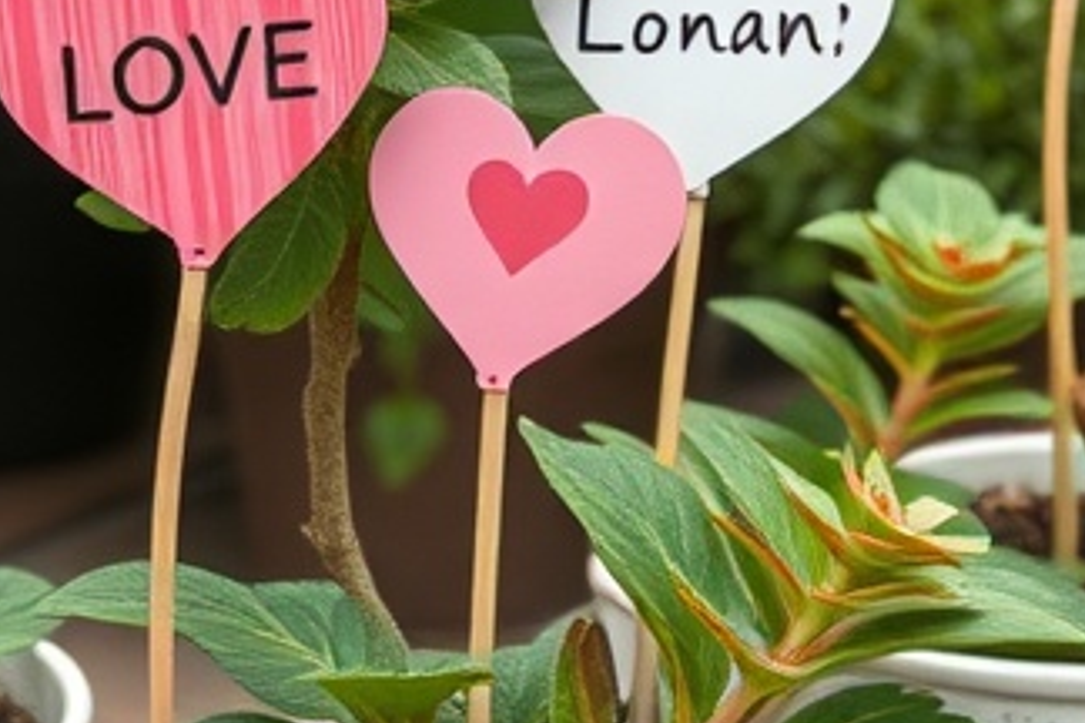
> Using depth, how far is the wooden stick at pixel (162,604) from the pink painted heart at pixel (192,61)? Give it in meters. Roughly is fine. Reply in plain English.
Approximately 0.10 m.
